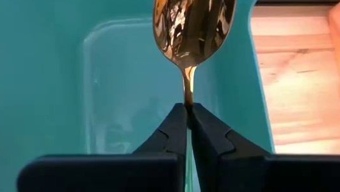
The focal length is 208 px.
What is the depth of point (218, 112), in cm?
23.6
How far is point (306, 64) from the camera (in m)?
0.269
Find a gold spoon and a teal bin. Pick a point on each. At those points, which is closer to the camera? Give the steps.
Gold spoon: pixel (194, 12), depth ≈ 9.7 cm
Teal bin: pixel (40, 90), depth ≈ 15.2 cm
Compare the depths: 9.7 < 15.2
Closer: gold spoon
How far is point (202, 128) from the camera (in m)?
0.077
